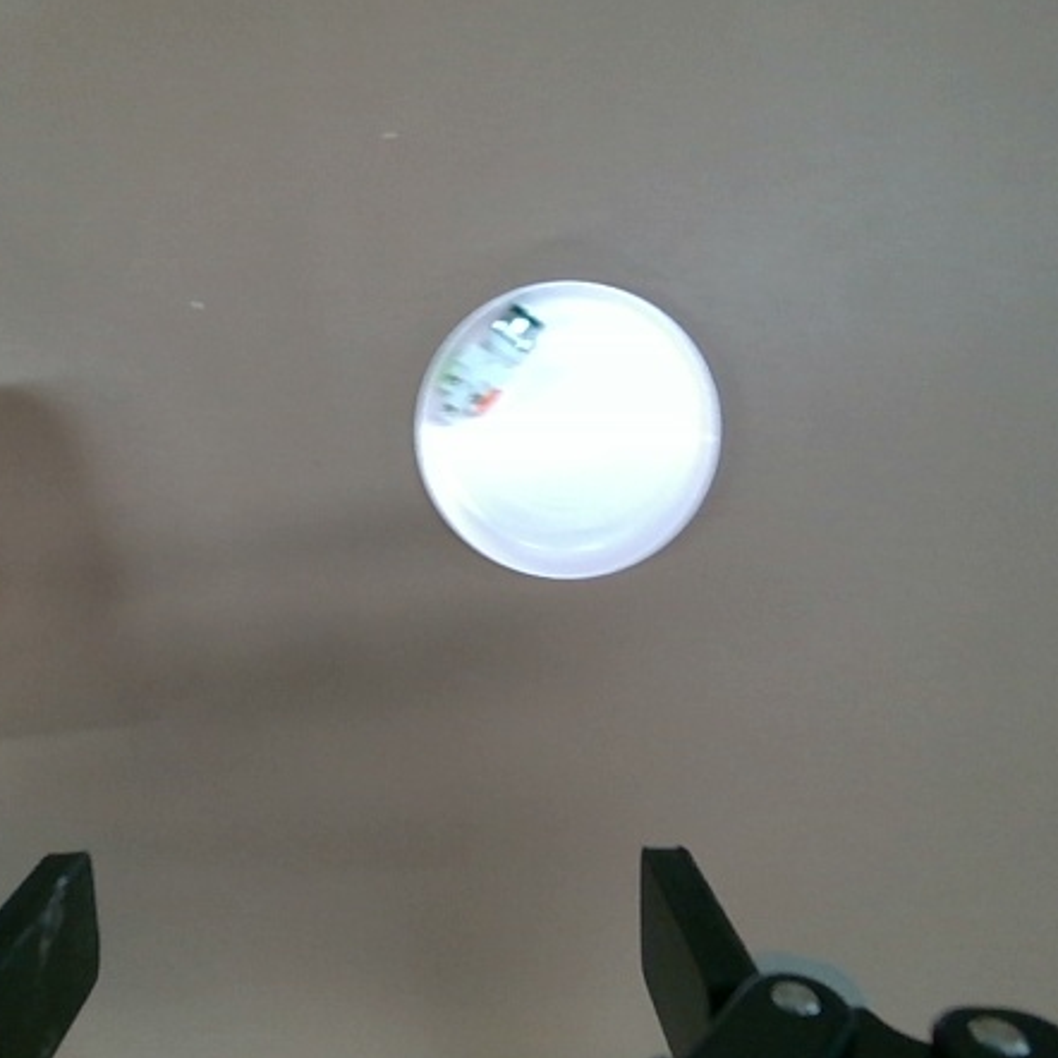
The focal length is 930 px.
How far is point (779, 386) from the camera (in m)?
0.57
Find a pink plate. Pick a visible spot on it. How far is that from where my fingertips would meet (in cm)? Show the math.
Where the fingertips would meet: at (368, 867), depth ≈ 16.4 cm
Pink plate: at (592, 465), depth ≈ 59.0 cm
Ahead = object depth - fingertip depth = 59.0 - 16.4 = 42.6 cm
Right of the fingertips ≈ 11.5 cm
Down from the fingertips ≈ -10.1 cm
Total distance = √(ahead² + right² + down²) = √(42.6² + 11.5² + (-10.1)²) = 45.3 cm
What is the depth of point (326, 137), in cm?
59.1
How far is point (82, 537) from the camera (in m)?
0.66
